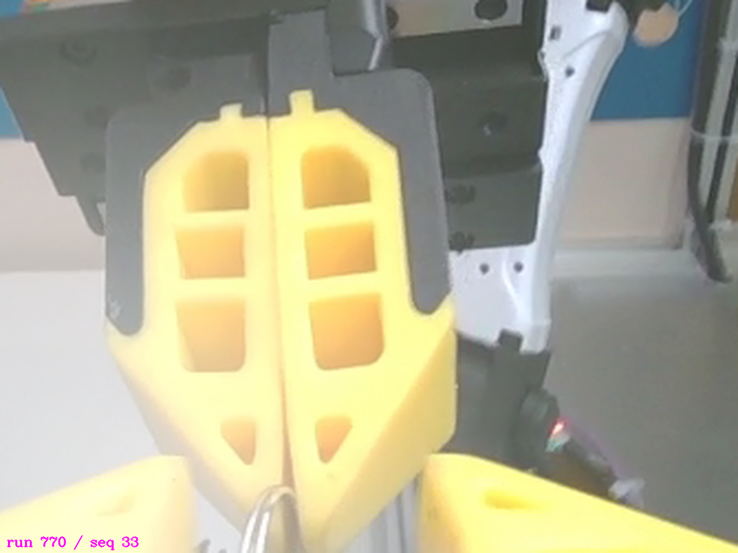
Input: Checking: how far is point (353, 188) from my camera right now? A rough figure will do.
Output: around 133 millimetres
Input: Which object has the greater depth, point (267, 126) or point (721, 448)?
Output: point (721, 448)
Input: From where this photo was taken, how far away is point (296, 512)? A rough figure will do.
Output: around 117 millimetres
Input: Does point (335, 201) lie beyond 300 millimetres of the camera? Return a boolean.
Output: false
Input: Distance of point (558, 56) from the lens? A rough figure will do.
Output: around 464 millimetres
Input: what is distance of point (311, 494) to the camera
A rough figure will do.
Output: around 115 millimetres
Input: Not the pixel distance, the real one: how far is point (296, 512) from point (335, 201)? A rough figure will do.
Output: around 47 millimetres
